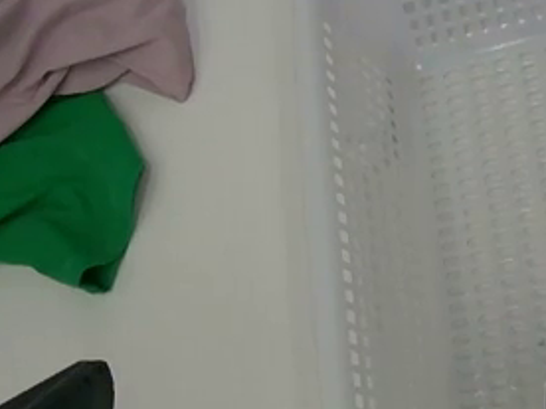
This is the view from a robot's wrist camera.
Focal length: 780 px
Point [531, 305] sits 422 mm from the camera.
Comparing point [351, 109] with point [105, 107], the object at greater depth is point [105, 107].
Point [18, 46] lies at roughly 582 mm from the camera.
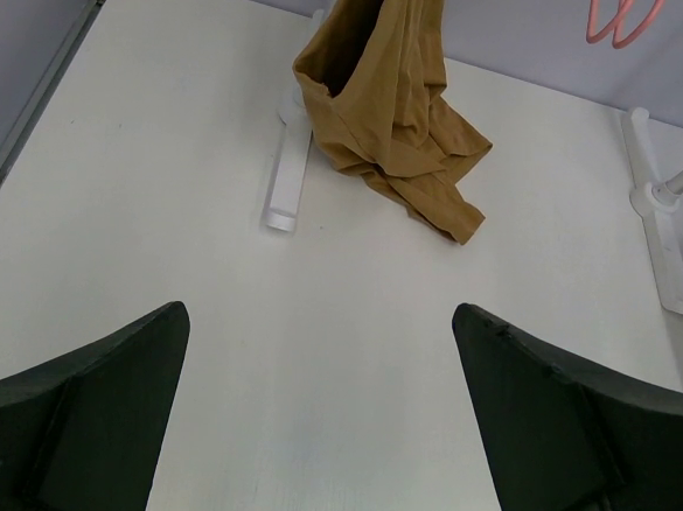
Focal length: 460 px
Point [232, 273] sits 444 mm from the camera.
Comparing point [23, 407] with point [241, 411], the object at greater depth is point [241, 411].
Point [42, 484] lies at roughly 74 mm from the camera.
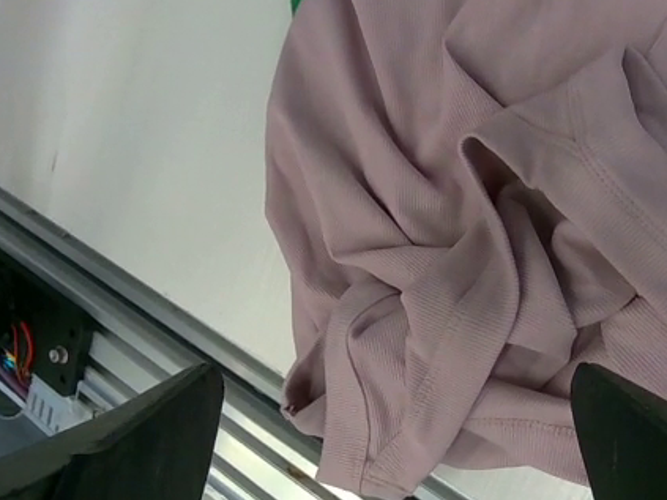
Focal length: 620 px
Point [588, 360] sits 254 mm from the camera.
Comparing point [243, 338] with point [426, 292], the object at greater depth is point [243, 338].
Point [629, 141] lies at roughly 223 mm from the camera.
